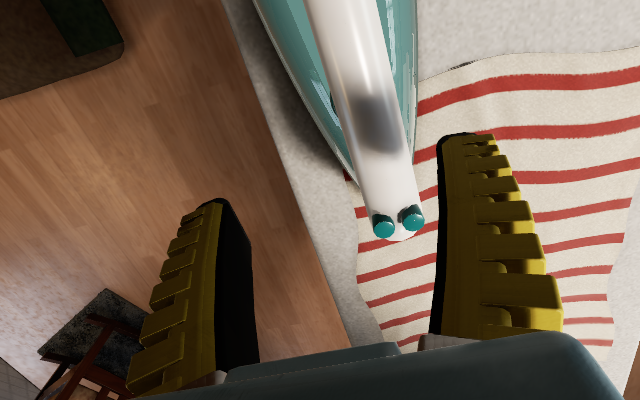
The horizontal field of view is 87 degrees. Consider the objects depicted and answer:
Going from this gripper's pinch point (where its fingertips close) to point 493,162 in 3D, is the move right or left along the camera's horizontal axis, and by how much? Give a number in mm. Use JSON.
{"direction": "right", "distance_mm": 45}

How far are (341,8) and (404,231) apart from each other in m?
0.120

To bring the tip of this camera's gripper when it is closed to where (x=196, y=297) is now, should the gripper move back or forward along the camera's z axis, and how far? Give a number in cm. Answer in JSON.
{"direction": "back", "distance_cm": 4.9}

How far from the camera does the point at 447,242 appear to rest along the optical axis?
0.082 metres

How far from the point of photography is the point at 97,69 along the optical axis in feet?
3.713

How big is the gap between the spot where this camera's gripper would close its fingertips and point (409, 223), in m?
0.058

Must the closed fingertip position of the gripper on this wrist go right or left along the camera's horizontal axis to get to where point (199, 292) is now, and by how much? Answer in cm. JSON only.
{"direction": "left", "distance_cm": 3.9}

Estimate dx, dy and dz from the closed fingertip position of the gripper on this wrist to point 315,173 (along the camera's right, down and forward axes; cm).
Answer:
(-1.1, -2.6, 18.9)

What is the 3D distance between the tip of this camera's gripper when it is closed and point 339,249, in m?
0.245

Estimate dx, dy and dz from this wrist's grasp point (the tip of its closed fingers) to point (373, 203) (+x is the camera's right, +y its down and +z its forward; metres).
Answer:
(0.023, 0.001, 0.043)

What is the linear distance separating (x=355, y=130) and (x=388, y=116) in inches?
0.64

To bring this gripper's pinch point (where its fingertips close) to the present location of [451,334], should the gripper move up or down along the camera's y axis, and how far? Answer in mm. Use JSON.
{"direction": "down", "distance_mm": 24}

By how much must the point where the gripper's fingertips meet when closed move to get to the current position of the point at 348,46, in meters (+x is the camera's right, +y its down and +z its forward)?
(0.005, -0.063, -0.003)

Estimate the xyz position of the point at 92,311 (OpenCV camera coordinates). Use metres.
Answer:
(-1.189, 0.583, 1.760)

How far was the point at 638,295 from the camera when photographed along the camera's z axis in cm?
40.3

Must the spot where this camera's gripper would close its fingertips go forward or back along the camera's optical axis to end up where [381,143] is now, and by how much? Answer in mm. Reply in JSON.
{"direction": "forward", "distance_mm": 20}

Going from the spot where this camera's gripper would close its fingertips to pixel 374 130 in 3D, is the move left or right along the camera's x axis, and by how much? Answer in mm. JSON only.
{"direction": "right", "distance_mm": 19}

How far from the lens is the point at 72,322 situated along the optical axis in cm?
181.0

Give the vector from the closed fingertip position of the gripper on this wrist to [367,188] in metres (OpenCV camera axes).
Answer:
(0.019, -0.007, 0.039)
